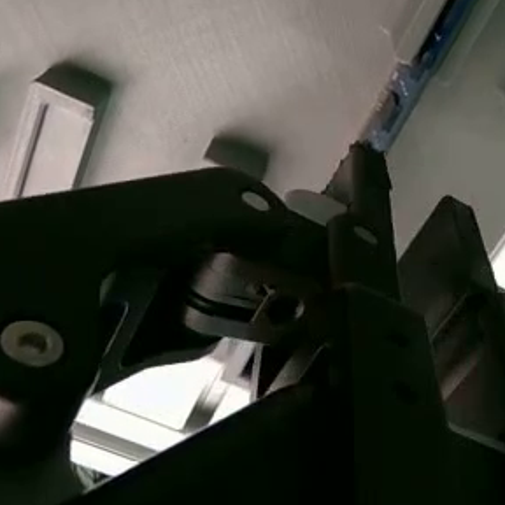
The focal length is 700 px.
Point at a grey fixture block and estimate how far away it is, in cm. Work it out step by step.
Position in the image: (67, 99)
Edges: (20, 125), (89, 148)
Apparent size = √((89 - 20)² + (148 - 125)²) = 73 px
Physical size ≈ 1.8 cm
Depth = focal length · physical size / apparent size = 700 · 1.8 / 73 = 17.3 cm
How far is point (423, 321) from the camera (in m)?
0.103
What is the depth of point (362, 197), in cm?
13.8
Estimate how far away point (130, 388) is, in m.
0.254
